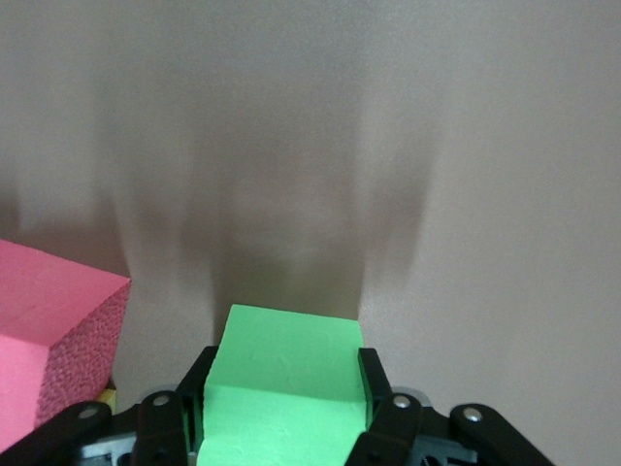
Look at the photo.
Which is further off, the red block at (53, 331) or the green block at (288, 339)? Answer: the green block
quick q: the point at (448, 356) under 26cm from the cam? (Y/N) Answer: Y
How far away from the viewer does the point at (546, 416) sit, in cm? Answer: 19.8cm
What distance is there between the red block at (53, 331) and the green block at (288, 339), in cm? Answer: 8.4cm
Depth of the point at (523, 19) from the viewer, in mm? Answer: 150mm
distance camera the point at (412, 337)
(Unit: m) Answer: 0.185m
